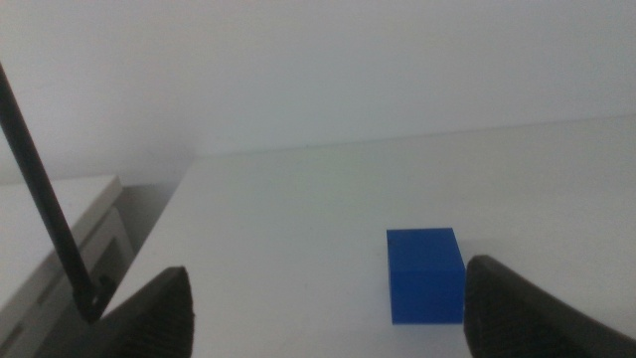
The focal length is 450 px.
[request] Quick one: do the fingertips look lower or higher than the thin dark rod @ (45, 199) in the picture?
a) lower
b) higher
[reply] a
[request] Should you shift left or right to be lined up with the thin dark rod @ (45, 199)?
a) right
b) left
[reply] b
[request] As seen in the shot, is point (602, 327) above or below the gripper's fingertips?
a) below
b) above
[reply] a
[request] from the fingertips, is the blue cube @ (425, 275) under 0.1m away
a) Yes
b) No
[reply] b
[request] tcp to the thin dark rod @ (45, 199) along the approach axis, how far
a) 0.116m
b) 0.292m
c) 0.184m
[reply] b
